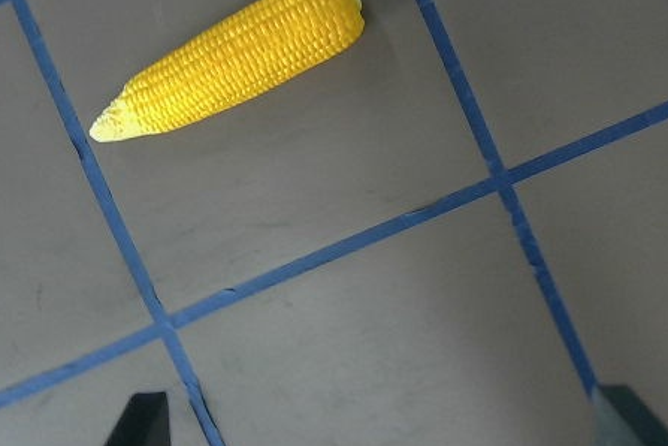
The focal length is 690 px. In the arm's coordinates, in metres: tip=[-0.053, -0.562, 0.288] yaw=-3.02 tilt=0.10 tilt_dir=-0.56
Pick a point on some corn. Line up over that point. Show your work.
Corn: pixel (292, 30)
Going straight down, the gripper lands at: (374, 226)
Error right in the image ≈ -0.047 m
Error up in the image ≈ 0.120 m
Image right, in the arm's axes = (cos(yaw), sin(yaw)) = (cos(-3.02), sin(-3.02)) = (-0.993, -0.121)
Image up, in the arm's axes = (-sin(yaw), cos(yaw)) = (0.121, -0.993)
Move = error right * image right + error up * image up = -0.047 * (-0.993, -0.121) + 0.120 * (0.121, -0.993) = (0.061, -0.113) m
New position = tip + move = (-0.053, -0.562) + (0.061, -0.113) = (0.008, -0.675) m
Distance to move = sqrt(0.061^2 + (-0.113)^2) = 0.128 m
Lined up to begin with (within 0.02 m)? 0.128 >= 0.02, so no
